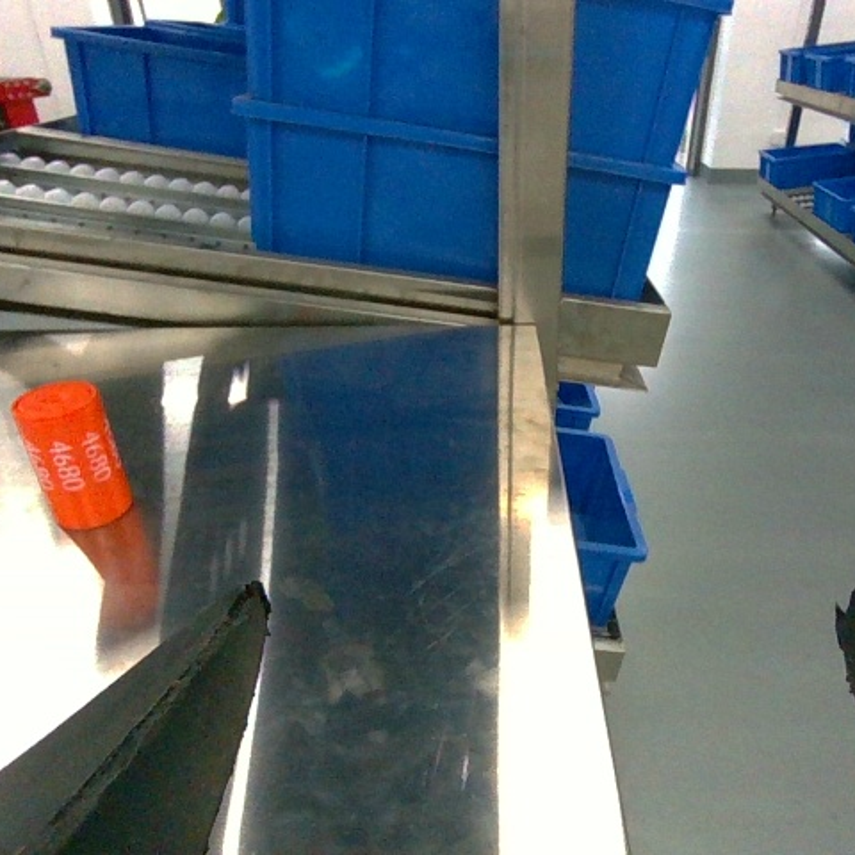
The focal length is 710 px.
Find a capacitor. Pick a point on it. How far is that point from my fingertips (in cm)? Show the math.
Where the fingertips would meet: pixel (548, 602), depth: about 10.1 cm
Capacitor: pixel (73, 453), depth: about 42.3 cm
Ahead = object depth - fingertip depth = 42.3 - 10.1 = 32.2 cm
Right of the fingertips: about -25.5 cm
Down from the fingertips: about -1.6 cm
Total distance = sqrt(ahead^2 + right^2 + down^2) = sqrt(32.2^2 + (-25.5)^2 + (-1.6)^2) = 41.1 cm
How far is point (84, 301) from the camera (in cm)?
74.8
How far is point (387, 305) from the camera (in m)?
0.77
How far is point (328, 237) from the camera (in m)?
0.81
